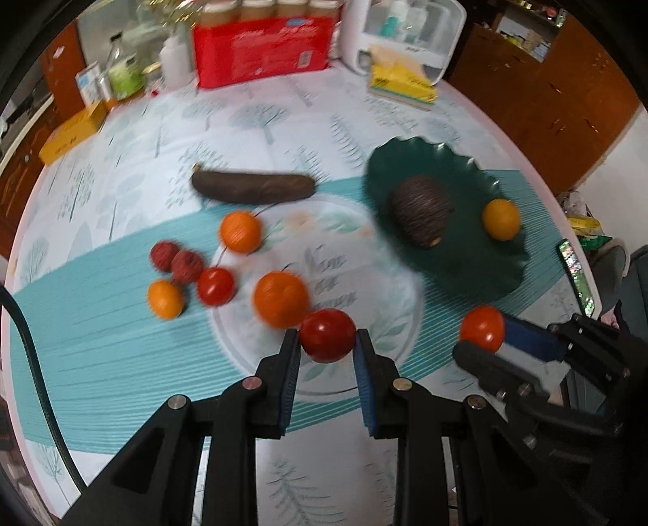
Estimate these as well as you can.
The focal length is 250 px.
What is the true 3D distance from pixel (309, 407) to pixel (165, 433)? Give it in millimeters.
145 millimeters
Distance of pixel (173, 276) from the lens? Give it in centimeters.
18.6 centimeters
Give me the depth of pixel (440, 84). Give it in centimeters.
49.3 centimeters
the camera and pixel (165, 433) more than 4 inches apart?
nope
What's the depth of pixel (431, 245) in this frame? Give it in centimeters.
22.0 centimeters
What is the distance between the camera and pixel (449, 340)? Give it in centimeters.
21.3 centimeters
